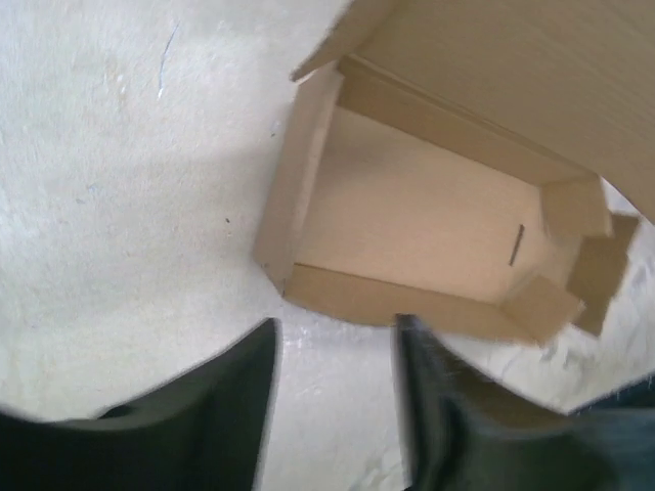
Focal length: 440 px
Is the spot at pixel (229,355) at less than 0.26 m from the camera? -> yes
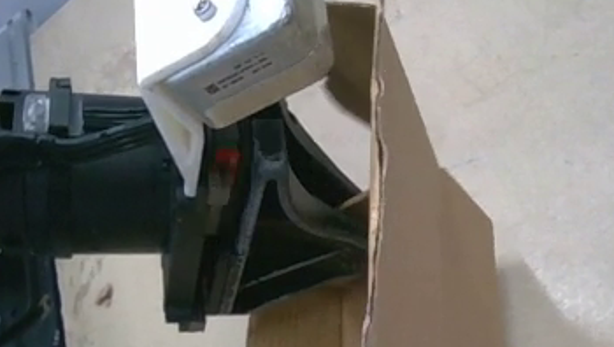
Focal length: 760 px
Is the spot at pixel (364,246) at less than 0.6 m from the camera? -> yes
